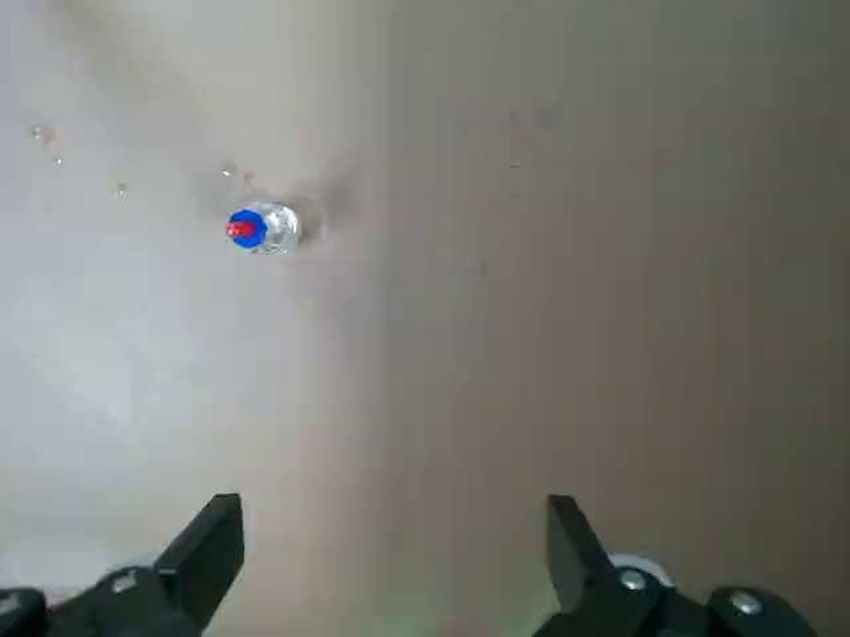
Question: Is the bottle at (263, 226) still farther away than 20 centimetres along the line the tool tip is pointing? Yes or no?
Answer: Yes.

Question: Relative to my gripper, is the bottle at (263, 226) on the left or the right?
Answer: Left.

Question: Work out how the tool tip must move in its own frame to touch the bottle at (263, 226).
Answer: 14.7 centimetres left / 10.5 centimetres up / 34.3 centimetres forward.

